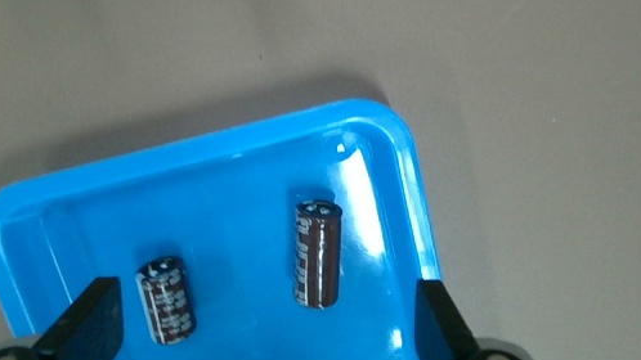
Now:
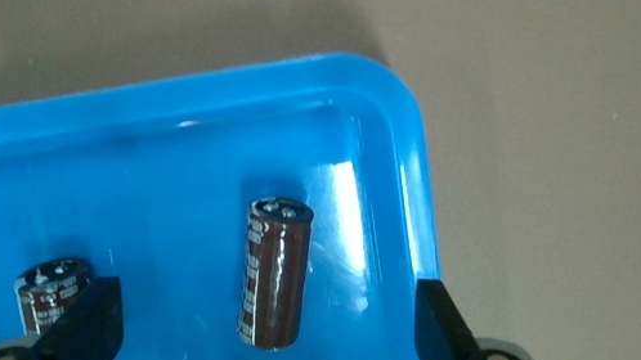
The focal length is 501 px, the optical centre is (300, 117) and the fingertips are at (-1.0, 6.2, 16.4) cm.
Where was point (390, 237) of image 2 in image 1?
[398, 222]
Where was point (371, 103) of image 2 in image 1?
[377, 131]
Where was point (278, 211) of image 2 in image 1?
[317, 210]
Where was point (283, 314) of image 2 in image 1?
[327, 283]
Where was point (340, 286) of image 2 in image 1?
[364, 260]
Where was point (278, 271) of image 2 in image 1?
[320, 253]
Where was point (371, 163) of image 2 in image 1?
[380, 171]
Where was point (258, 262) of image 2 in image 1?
[306, 247]
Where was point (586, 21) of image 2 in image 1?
[528, 53]
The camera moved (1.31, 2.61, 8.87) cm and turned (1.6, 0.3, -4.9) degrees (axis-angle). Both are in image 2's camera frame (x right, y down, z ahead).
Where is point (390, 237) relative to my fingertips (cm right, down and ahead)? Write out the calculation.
Same point in image 1: (398, 222)
Lens distortion: small
Corrected for the turn = (398, 222) rotated by (-1.6, -0.3, 4.9) degrees = (386, 245)
Disparity in y = 245 - 237 = 8 px, too small to triangulate
Depth: about 22.6 cm
Right of the camera = (x - centre x) * depth / focal length = (390 - 300) * 22.6 / 501 = 4.1 cm
Down from the camera = (y - centre y) * depth / focal length = (237 - 117) * 22.6 / 501 = 5.4 cm
From the fingertips = (right, down, depth) - fingertips = (4.1, 5.4, 22.6) - (-1.0, 6.2, 16.4) = (5.1, -0.8, 6.2) cm
Between the fingers? no
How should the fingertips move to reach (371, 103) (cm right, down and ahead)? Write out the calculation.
Same point in image 1: (377, 131)
Lens distortion: small
Corrected for the turn = (377, 131) rotated by (-1.6, -0.3, 4.9) degrees = (372, 151)
Disparity in y = 151 - 103 = 48 px
Pixels from centre = 151 - 117 = 34 px
Depth = (focal length * move down - pixels from centre * move ahead) / disparity = (501 * 2.61 - 34 * 8.87) / 48 = (1307.61 - 301.58) / 48 = 1006.03 / 48 = 21.0 cm
Right of the camera = (x - centre x) * depth / focal length = (371 - 300) * 21.0 / 501 = 3.0 cm
Down from the camera = (y - centre y) * depth / focal length = (103 - 117) * 21.0 / 501 = -0.6 cm
From the fingertips = (right, down, depth) - fingertips = (3.0, -0.6, 21.0) - (-1.0, 6.2, 16.4) = (4.0, -6.8, 4.6) cm
Between the fingers? no
